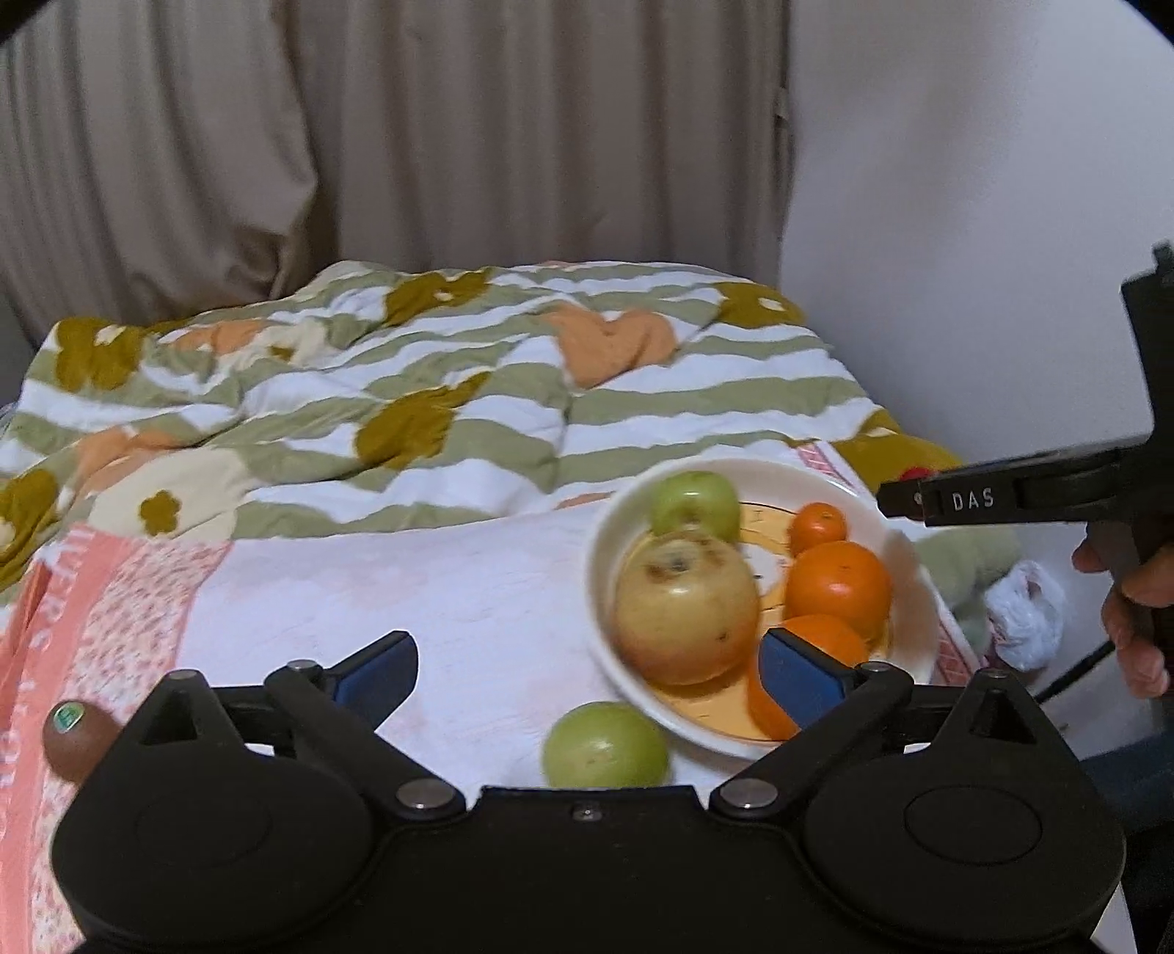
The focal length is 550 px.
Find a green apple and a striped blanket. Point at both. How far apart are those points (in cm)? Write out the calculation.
Green apple: at (695, 498), depth ≈ 29.1 cm
Striped blanket: at (376, 398), depth ≈ 76.0 cm
Offset across the image ≈ 40.4 cm
Depth offset = 76.0 - 29.1 = 46.9 cm
Straight-line distance = √(offset across the image² + depth offset²) = √(40.4² + 46.9²) = 61.9 cm
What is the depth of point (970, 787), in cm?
5.3
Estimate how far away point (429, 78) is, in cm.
90.7
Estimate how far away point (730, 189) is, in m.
1.210
